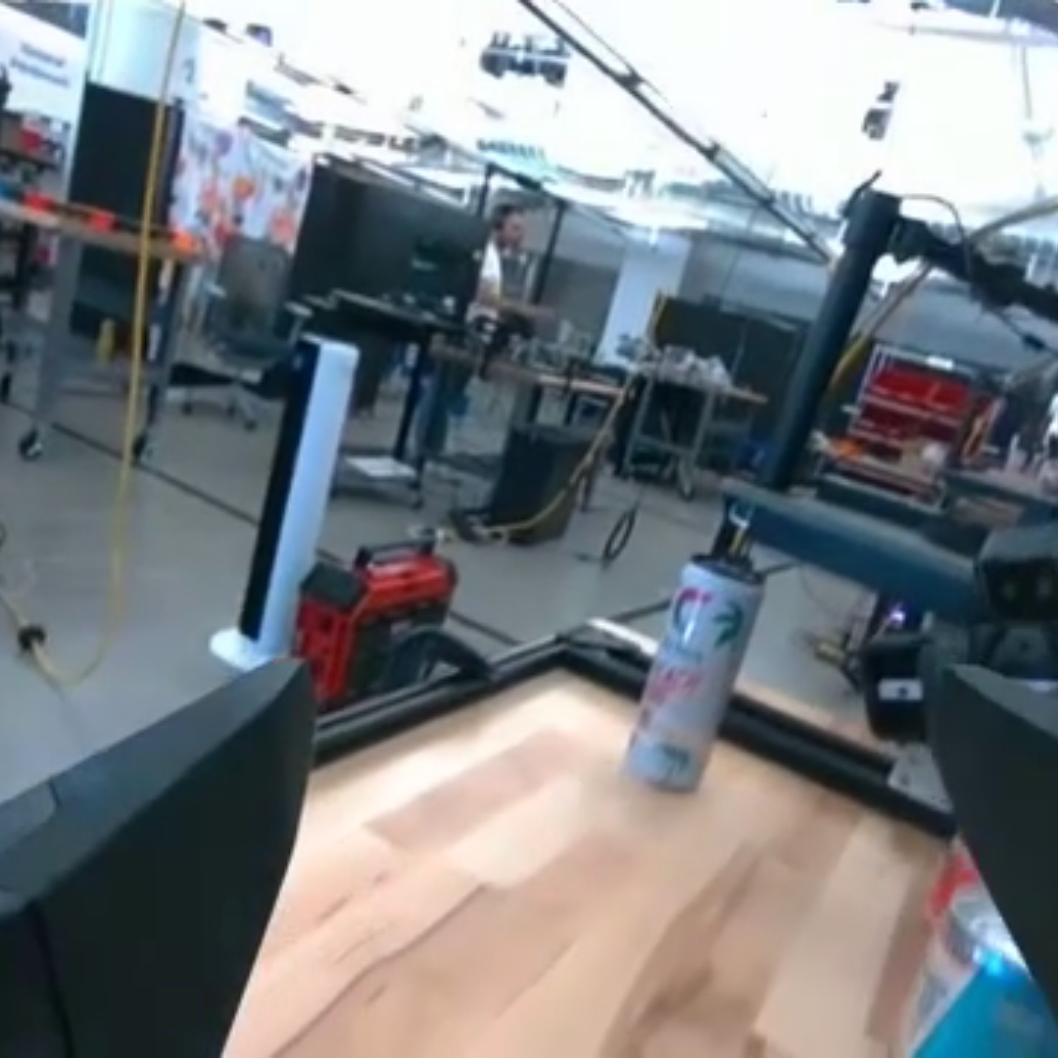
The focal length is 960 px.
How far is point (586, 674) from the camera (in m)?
0.791
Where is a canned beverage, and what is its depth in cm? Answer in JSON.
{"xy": [724, 589], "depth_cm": 63.4}
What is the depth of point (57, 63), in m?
4.194
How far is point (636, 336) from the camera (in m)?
5.331
